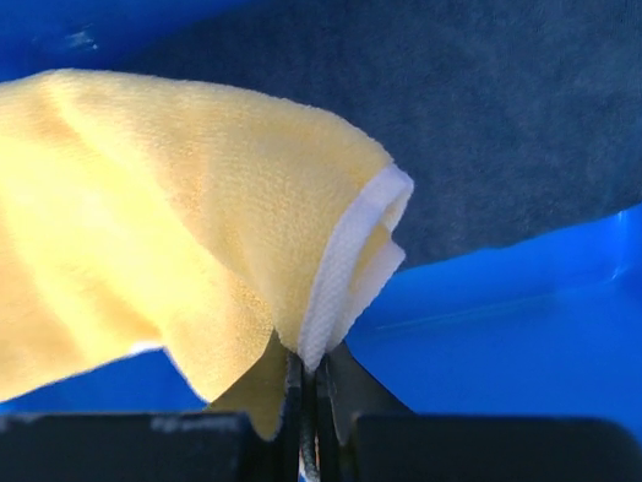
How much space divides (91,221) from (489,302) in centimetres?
25.2

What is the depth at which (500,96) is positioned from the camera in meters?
0.25

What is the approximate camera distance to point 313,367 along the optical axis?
0.326 feet

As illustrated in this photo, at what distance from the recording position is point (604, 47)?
23.5 centimetres

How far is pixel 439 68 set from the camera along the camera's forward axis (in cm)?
24.8

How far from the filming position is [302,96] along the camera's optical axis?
0.26m

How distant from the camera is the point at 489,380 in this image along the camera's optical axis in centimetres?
28.8

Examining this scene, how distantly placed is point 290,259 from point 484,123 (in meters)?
0.18

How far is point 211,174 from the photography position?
0.466 ft

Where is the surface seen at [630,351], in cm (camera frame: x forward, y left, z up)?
(27.7, -18.0, -6.4)

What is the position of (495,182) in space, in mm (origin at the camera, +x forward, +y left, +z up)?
(271, -98, 33)

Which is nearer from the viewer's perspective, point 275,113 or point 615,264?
point 275,113

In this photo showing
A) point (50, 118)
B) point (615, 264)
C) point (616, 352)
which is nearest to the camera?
point (50, 118)

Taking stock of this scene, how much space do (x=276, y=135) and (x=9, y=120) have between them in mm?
108

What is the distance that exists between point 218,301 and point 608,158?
0.22m

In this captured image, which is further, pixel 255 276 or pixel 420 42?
pixel 420 42

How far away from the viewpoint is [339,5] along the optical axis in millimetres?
241

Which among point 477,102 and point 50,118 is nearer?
point 50,118

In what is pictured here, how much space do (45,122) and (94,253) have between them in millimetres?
53

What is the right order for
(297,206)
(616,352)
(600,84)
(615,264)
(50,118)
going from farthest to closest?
(615,264) > (616,352) > (600,84) > (50,118) > (297,206)

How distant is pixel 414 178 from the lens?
27.4 cm

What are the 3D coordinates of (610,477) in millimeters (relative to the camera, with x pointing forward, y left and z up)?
(30, -19, -15)

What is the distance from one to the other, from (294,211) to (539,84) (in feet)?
0.61
